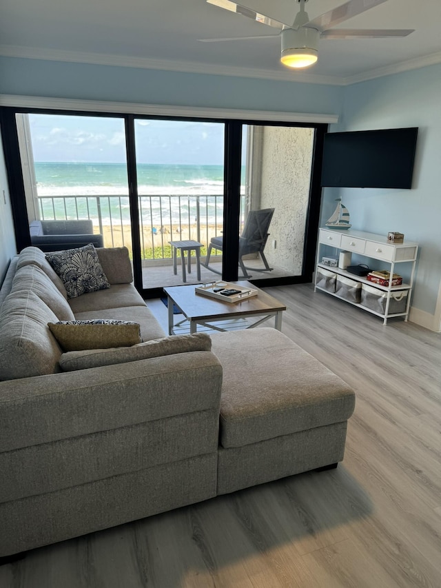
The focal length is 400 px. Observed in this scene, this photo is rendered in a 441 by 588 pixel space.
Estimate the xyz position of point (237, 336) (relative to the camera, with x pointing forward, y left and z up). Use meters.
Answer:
(2.44, -0.10, -0.26)

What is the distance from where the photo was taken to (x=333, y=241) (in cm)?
454

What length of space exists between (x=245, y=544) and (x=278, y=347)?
3.26 feet

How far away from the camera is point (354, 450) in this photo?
213cm

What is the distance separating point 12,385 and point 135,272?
3.19 metres

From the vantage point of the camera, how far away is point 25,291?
6.64ft

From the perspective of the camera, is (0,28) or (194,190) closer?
(0,28)

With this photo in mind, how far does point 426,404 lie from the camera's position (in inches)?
101

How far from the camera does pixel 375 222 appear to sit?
4.43 metres

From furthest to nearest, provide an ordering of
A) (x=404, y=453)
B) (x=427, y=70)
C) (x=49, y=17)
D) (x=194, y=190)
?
(x=194, y=190) → (x=427, y=70) → (x=49, y=17) → (x=404, y=453)

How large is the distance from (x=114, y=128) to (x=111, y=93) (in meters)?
0.33

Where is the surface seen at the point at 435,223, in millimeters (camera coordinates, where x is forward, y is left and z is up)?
(3689, -2000, 653)

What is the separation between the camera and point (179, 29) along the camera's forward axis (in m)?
2.93

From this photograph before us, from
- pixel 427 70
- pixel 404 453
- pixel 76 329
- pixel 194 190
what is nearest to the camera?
pixel 76 329

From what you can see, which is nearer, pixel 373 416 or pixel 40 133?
pixel 373 416

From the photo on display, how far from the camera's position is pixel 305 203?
5129 millimetres

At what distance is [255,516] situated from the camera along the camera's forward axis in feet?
5.64

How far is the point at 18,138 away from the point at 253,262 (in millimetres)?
2860

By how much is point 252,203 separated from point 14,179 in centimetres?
256

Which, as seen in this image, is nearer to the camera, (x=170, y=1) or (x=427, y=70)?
(x=170, y=1)

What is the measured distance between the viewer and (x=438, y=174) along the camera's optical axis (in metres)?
3.61

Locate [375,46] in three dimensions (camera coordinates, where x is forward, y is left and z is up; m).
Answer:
(3.29, -1.28, 2.05)

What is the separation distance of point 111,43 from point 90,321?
2672 mm
